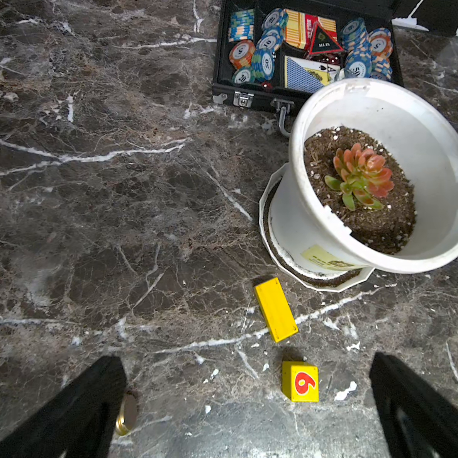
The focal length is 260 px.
> how much do we shift the wrist sideways to center the fingers on the spiky orange-green succulent located at (361, 177)
Measure in centimeters. Number only. Positive means right.
+10.7
> How far forward must the end effector still travel before its fingertips come level with the spiky orange-green succulent located at (361, 177) in centimeters? Number only.
16.9
> What is the up/down distance the TCP must travel in the tool frame to align with the spiky orange-green succulent located at (361, 177) in centimeters? Number only. Use signs: + is up.
+1.2
